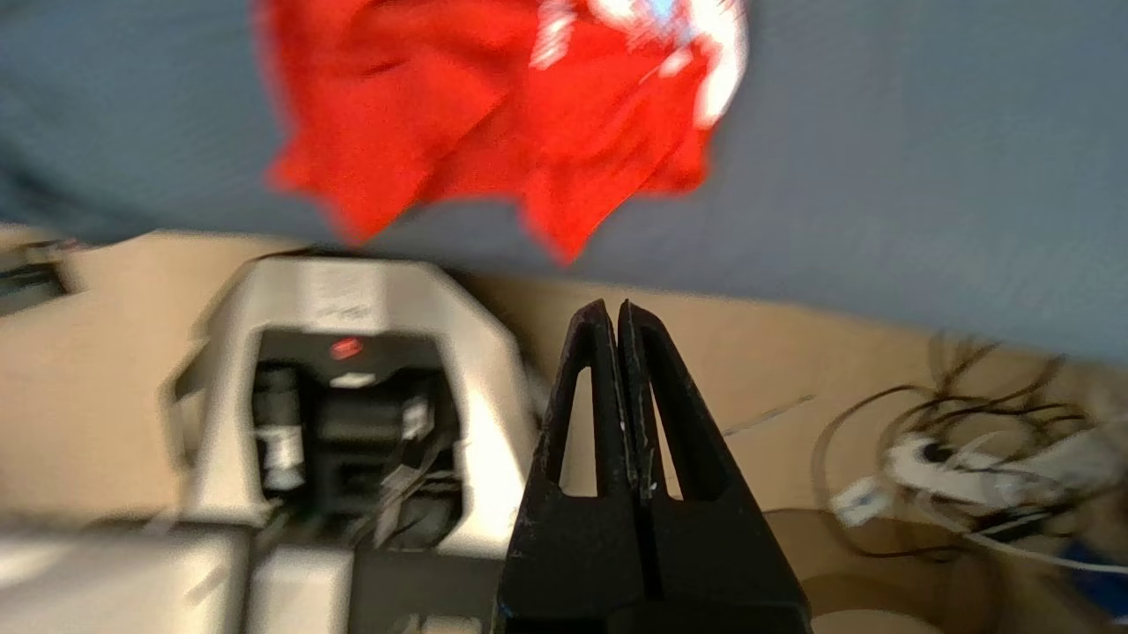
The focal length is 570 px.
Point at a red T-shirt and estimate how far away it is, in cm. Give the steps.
Pixel: (494, 115)
Endpoints: (289, 132), (712, 132)
Size in the image = 712 - 289 = 423 px
True size ≈ 27.3 cm
Depth = focal length · true size / size in the image = 570 · 27.3 / 423 = 36.8 cm
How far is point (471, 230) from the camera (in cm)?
41.5
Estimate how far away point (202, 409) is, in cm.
83.9
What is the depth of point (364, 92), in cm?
34.5
